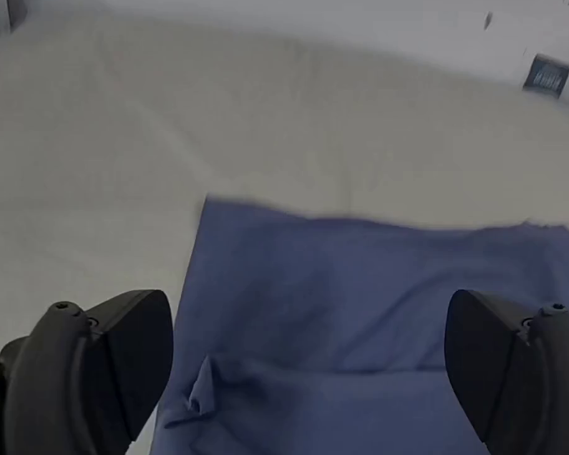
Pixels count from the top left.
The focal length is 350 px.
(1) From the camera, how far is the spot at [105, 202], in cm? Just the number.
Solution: 41.0
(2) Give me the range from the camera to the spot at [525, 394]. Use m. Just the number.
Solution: 0.062
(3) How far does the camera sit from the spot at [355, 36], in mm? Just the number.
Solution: 917
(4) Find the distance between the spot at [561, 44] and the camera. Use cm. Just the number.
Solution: 83.1
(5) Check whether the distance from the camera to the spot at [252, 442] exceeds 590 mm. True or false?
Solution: False.
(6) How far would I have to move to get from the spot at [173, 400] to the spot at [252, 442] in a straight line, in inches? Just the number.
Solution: 3.0
